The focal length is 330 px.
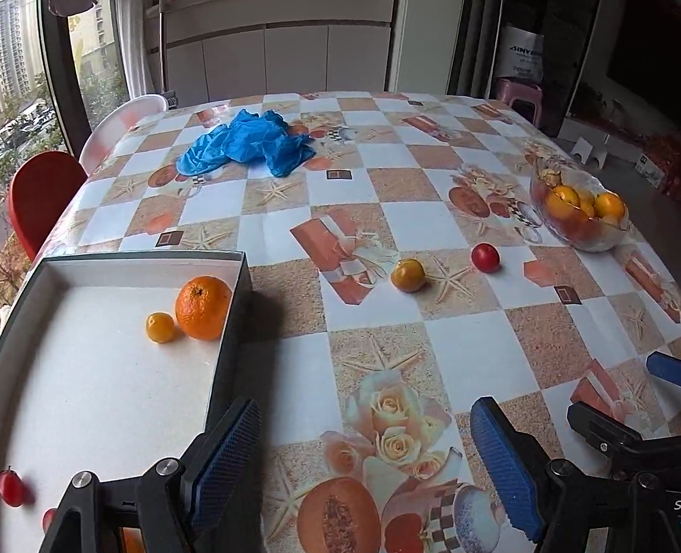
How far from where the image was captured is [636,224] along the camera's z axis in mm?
1377

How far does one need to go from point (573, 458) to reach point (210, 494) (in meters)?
0.201

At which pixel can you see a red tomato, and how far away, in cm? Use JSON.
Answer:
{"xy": [485, 257], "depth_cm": 23.4}

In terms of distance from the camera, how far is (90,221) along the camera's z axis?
0.288 m

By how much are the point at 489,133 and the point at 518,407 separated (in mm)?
449

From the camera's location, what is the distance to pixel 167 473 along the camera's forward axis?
65 mm

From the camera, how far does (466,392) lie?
0.176m

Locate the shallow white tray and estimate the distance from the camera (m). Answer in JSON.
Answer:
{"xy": [97, 375], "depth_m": 0.171}

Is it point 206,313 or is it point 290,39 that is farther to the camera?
point 290,39

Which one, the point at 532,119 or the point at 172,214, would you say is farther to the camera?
the point at 532,119

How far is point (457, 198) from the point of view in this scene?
312 millimetres

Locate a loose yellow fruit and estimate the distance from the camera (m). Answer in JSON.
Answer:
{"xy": [408, 275], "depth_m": 0.216}

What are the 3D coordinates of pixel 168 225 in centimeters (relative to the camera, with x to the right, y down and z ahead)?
(-16.4, -5.2, 27.9)

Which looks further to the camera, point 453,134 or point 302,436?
point 453,134

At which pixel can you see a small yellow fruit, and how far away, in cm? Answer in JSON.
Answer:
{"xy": [159, 326], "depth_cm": 18.4}

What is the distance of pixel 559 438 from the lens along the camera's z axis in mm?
150

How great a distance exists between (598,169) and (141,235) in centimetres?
272.7

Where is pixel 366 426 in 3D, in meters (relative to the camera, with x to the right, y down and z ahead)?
(0.013, 0.081, 0.163)

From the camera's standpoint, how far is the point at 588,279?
0.245m

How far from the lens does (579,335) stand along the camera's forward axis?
203mm

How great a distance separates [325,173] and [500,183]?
205 millimetres
